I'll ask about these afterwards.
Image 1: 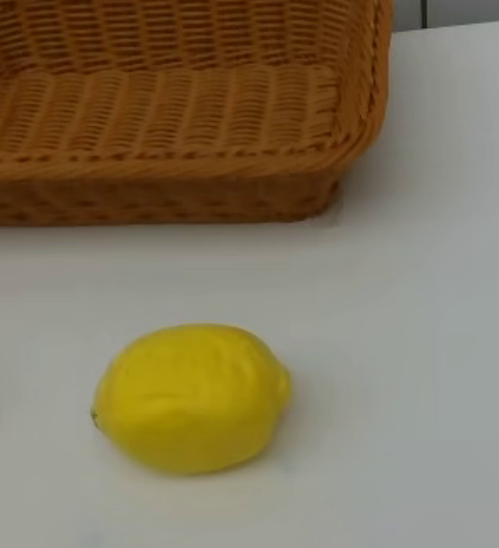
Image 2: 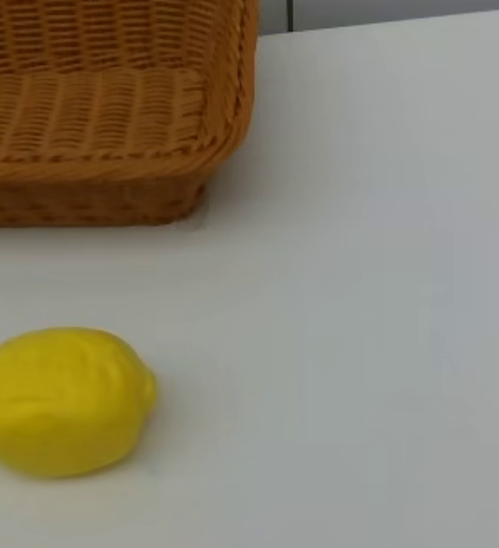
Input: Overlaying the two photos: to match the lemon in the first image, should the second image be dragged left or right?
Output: right
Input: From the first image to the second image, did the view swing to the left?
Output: no
